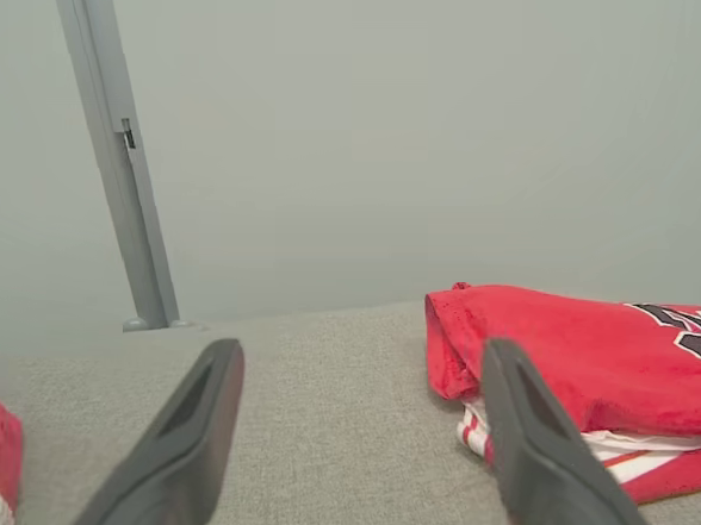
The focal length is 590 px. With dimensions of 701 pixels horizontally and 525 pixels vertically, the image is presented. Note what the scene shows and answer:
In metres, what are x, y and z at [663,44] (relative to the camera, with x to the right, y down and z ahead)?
(0.365, -0.255, 0.701)

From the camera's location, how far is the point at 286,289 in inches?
31.02

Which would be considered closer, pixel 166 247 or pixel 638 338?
pixel 638 338

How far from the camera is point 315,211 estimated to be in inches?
29.60

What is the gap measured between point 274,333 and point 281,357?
4.3 centimetres

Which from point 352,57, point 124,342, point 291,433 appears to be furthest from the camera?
point 352,57

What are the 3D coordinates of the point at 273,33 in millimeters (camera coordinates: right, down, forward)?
(-87, -255, 676)

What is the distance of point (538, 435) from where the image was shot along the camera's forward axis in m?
0.080

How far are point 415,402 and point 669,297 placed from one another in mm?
629

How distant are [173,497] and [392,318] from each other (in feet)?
1.310

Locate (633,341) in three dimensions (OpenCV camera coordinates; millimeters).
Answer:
(170, 48, 350)

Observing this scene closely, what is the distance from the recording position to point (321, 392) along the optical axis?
36.0 cm

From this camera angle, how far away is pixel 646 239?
79.1cm

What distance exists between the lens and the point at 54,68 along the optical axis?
68.5 centimetres

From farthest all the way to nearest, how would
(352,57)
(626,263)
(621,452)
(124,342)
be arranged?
1. (626,263)
2. (352,57)
3. (124,342)
4. (621,452)

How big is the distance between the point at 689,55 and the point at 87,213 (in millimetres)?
757

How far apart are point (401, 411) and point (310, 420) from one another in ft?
0.172

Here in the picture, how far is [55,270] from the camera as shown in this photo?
0.765 m

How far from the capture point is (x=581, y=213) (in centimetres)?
77.2

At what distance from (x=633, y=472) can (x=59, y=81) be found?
0.702m

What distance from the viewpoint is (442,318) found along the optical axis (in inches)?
14.88

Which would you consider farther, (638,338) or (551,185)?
(551,185)

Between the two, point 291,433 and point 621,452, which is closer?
point 621,452
